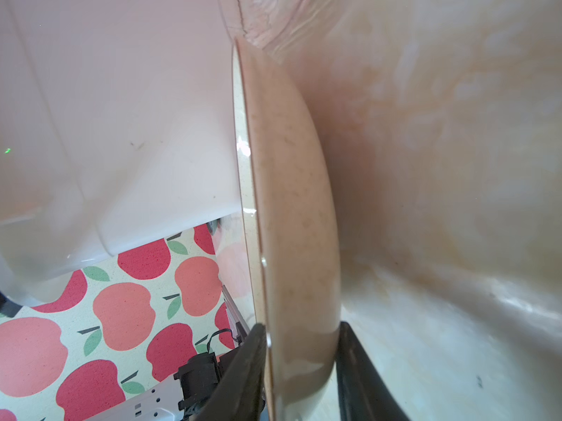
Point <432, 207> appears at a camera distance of 0.080 m.
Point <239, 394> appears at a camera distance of 0.063 m.
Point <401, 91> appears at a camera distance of 0.079 m.
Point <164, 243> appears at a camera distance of 0.755 m.
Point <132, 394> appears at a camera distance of 0.754 m.
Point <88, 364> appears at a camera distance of 0.703 m.
